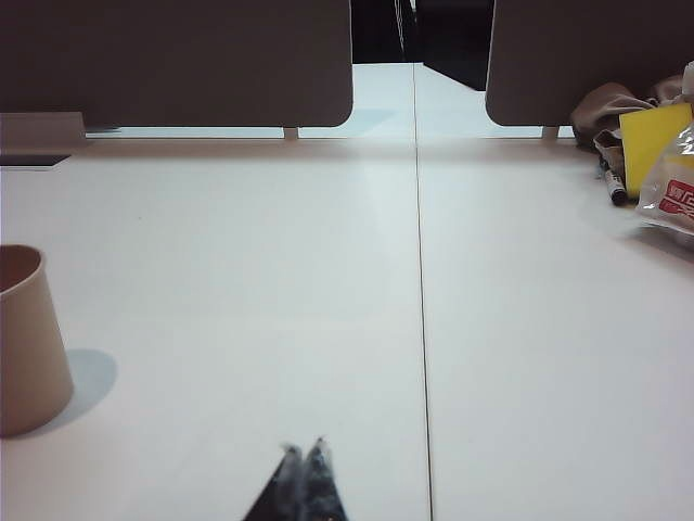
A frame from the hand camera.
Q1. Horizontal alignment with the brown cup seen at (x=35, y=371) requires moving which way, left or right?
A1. Left

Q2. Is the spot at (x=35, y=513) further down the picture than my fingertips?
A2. Yes

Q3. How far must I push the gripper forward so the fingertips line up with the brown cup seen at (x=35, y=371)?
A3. 13.7 cm

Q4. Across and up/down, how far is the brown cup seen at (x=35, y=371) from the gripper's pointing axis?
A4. Left: 17.2 cm and down: 11.6 cm

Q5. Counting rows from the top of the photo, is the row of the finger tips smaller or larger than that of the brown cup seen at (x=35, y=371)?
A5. Larger

